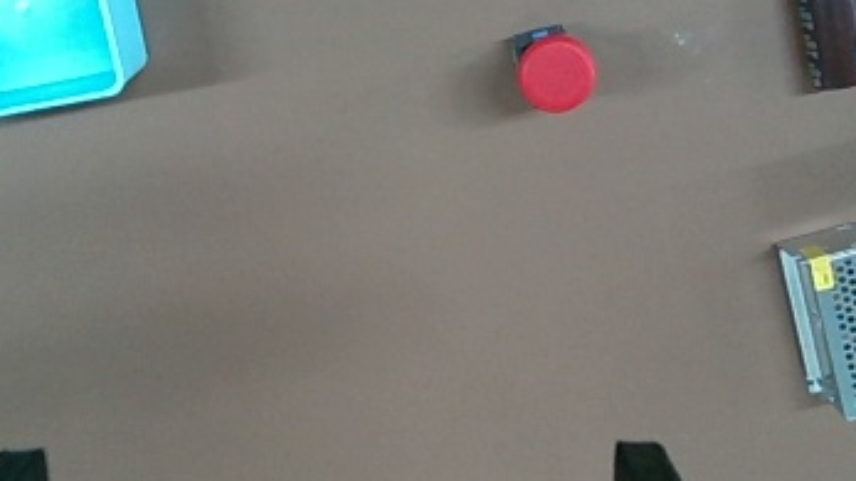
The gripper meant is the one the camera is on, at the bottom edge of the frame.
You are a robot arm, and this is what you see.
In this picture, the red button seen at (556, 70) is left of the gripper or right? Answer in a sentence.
With the gripper as reference, the red button seen at (556, 70) sits to the right.
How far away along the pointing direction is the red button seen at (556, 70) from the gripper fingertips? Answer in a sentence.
Counting only the direction the gripper points, the red button seen at (556, 70) is ahead of the jaw tips by 31.9 centimeters.
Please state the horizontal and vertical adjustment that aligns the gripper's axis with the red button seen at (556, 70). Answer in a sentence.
The alignment correction needed for the red button seen at (556, 70) in the gripper's own frame is 8.9 centimeters right and 5.3 centimeters up.
